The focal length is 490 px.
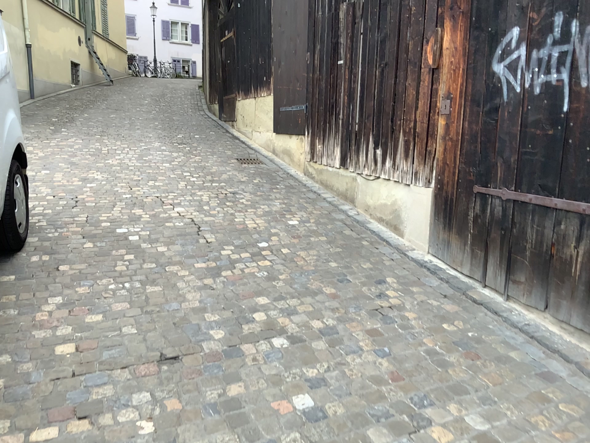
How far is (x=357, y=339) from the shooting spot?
2.72 meters

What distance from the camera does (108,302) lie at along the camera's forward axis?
9.85 feet

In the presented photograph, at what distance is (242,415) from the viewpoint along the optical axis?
2.07 meters

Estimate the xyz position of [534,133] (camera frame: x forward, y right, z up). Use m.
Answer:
(2.91, 1.45, 0.52)

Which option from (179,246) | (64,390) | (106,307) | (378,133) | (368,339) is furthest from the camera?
(378,133)

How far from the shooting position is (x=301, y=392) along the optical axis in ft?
7.36

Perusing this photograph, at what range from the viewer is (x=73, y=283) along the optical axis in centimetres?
322

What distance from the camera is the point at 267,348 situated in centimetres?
260

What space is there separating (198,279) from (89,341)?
38.6 inches

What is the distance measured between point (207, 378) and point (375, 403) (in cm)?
78

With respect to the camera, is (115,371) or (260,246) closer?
(115,371)

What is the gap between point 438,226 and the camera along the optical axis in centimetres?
386

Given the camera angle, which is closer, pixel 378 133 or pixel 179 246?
pixel 179 246

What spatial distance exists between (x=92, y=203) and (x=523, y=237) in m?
3.92

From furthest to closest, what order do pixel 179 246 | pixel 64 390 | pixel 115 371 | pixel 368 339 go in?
1. pixel 179 246
2. pixel 368 339
3. pixel 115 371
4. pixel 64 390

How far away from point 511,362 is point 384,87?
283 cm

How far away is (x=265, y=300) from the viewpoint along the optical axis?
124 inches

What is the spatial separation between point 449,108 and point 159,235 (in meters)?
2.56

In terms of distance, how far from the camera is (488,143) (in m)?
3.29

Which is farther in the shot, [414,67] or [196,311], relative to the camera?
[414,67]

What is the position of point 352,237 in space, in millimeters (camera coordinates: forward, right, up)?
(4488, 571, -145)

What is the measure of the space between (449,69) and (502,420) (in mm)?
2510

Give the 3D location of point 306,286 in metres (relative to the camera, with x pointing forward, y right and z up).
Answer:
(3.40, 0.11, -0.44)
